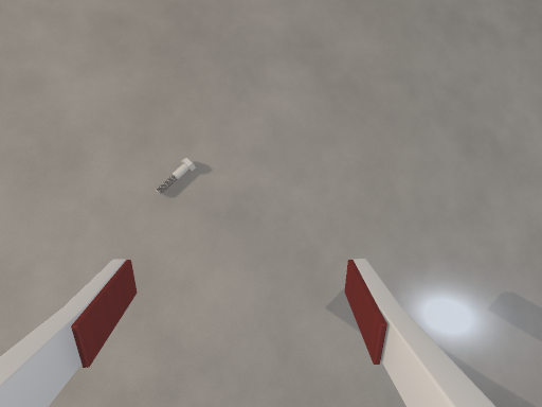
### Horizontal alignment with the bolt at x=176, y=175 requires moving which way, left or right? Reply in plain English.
With the gripper as reference, the bolt at x=176, y=175 sits to the left.

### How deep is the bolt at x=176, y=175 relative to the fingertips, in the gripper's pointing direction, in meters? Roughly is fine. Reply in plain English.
The fingertips would draw even with the bolt at x=176, y=175 after a forward move of 0.10 m.

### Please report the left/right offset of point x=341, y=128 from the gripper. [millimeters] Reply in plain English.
The lateral offset of point x=341, y=128 from the gripper fingertips is 76 mm to the right.

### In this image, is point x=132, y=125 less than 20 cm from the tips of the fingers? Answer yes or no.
Yes.

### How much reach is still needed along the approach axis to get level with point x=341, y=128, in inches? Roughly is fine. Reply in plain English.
Looking down the gripper's axis, the fingertips are behind point x=341, y=128 by 6 in.

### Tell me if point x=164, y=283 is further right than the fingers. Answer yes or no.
No.

